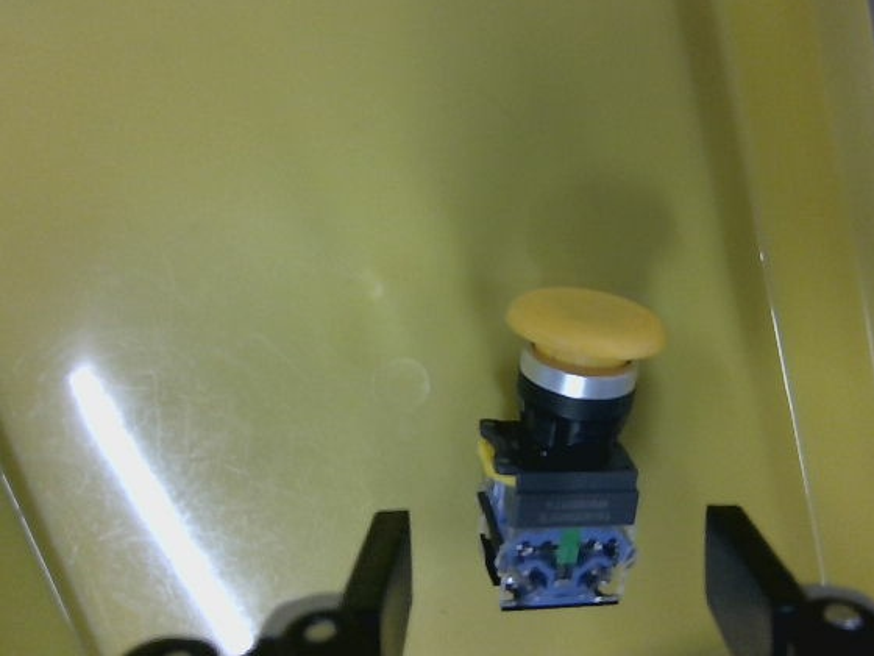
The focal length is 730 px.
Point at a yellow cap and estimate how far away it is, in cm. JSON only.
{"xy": [584, 328], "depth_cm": 17.2}
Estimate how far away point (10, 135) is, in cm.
18.2
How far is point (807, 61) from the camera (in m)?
0.189
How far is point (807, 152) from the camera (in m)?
0.195
